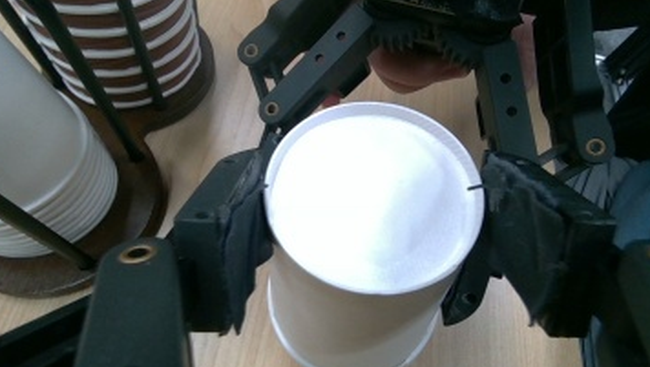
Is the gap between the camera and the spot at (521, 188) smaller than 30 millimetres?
No.

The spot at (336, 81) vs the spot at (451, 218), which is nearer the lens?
The spot at (451, 218).

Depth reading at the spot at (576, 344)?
229 millimetres.

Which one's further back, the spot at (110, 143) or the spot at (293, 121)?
The spot at (110, 143).

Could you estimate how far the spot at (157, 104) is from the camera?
245 millimetres.

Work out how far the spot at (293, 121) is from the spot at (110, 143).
148 millimetres.

